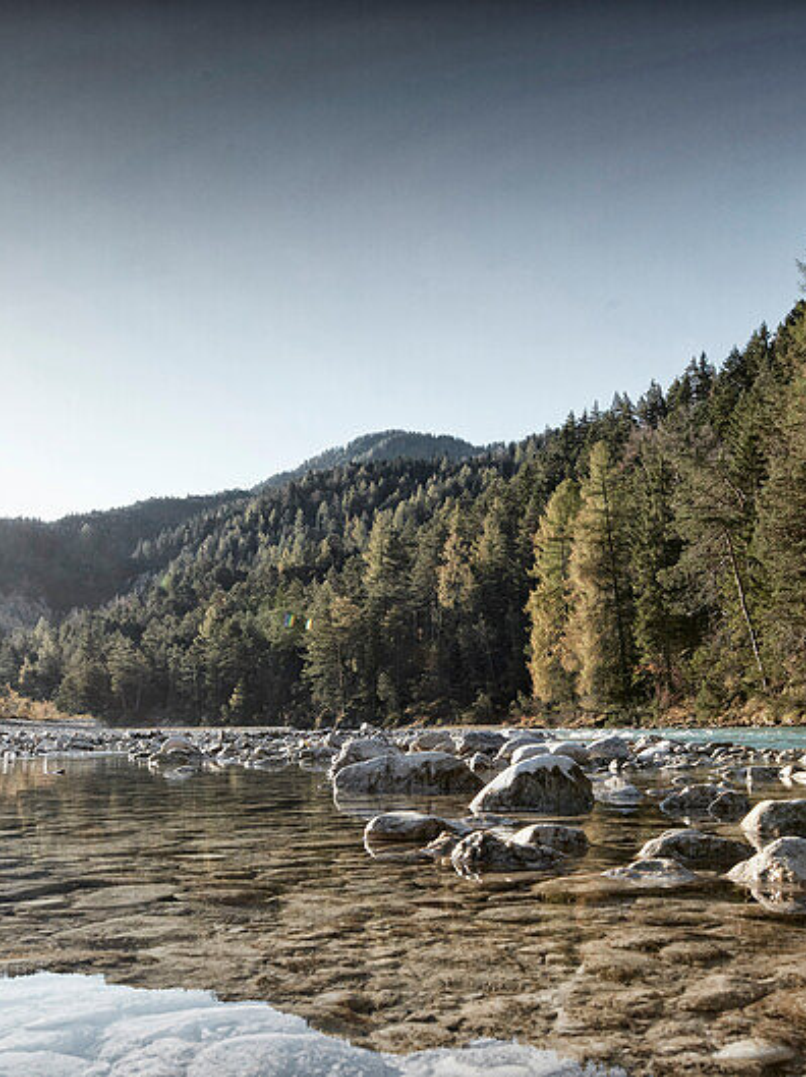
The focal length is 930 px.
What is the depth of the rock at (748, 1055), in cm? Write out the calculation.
Edges: (714, 1052), (792, 1061)
Physical span: about 22.4 cm
Span in the image = sqrt((792 - 714)^2 + (1061 - 1052)^2) = 79 px
Distance = focal length * physical span / span in the image = 930 * 22.4 / 79 = 263.7 cm
